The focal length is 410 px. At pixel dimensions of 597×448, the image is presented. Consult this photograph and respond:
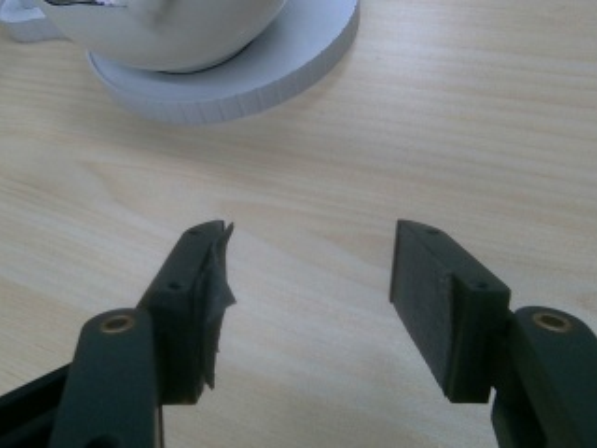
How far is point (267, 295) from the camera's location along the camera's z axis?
16.3 centimetres

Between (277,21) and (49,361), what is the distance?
7.93 inches

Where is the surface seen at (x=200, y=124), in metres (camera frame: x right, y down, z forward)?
(-0.052, -0.053, 0.213)

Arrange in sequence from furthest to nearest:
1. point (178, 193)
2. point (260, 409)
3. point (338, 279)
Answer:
point (178, 193)
point (338, 279)
point (260, 409)

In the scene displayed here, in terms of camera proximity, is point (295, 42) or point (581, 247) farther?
point (295, 42)

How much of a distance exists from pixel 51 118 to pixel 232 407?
0.649 feet

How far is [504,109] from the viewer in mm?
196

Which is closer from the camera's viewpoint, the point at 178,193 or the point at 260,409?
the point at 260,409

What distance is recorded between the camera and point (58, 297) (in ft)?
0.566

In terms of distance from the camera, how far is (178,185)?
7.70 inches

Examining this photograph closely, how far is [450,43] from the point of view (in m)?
0.221

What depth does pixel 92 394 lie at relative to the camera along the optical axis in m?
0.053

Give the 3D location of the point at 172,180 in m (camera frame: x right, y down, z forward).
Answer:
(-0.063, -0.022, 0.198)

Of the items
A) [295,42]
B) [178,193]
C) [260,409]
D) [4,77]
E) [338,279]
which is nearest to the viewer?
[260,409]

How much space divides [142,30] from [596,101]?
0.664 feet

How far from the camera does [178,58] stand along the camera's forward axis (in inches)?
7.21

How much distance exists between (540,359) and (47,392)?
2.96 inches

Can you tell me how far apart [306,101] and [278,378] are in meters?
0.137

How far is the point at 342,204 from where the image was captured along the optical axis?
0.592 ft

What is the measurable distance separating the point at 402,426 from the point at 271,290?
2.63 inches

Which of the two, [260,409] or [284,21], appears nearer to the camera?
[260,409]

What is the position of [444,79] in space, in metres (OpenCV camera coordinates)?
(0.074, -0.073, 0.209)

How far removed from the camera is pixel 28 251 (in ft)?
0.612
